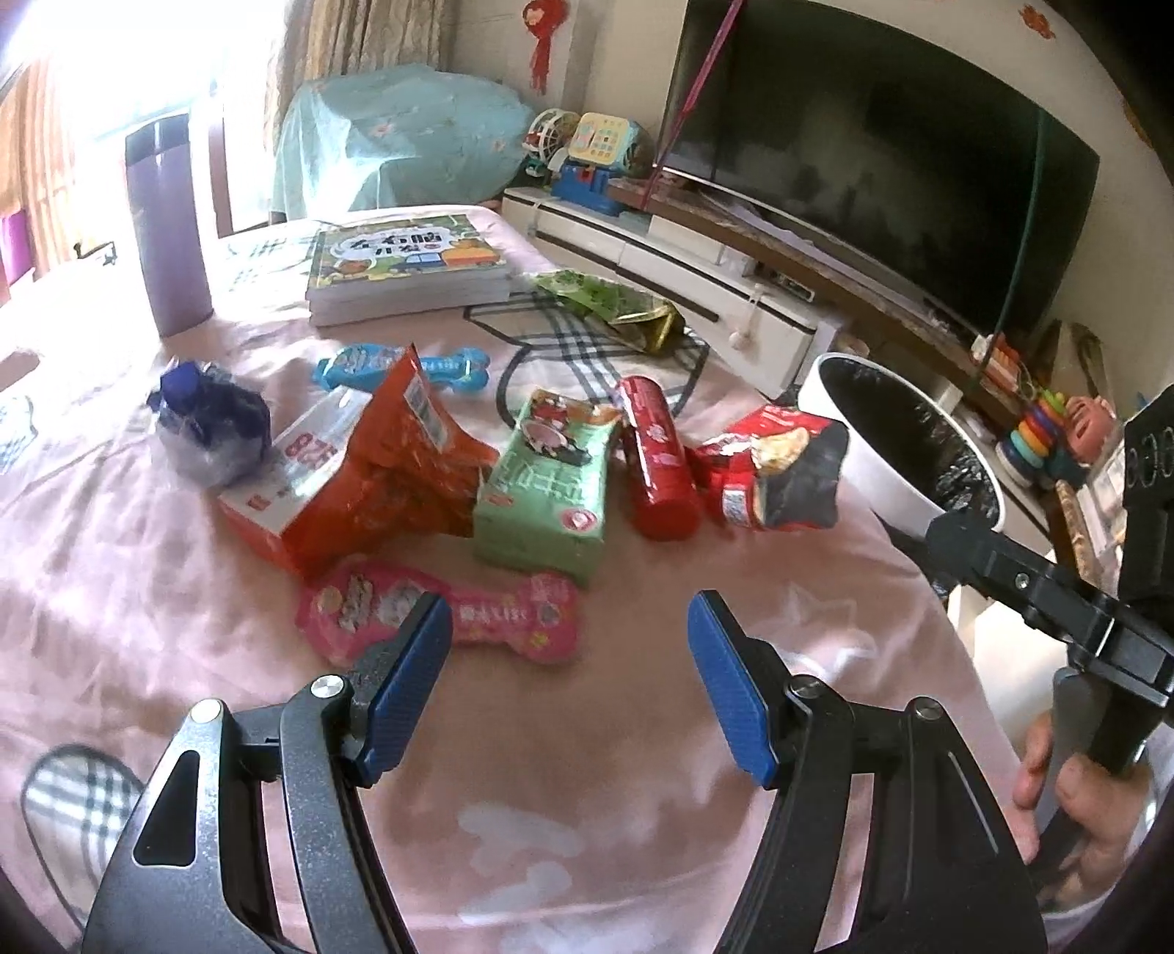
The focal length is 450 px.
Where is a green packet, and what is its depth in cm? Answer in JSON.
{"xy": [540, 508], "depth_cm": 16.5}
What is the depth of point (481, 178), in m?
1.301
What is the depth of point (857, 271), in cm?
85.1
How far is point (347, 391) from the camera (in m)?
0.193
